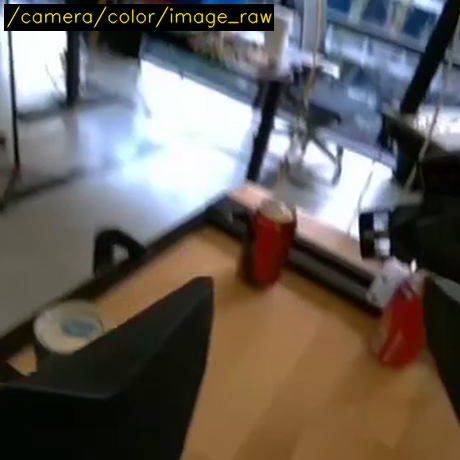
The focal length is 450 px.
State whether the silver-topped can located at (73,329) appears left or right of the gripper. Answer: left
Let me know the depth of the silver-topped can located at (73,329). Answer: 13.6 inches
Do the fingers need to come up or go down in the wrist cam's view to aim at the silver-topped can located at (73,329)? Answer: down
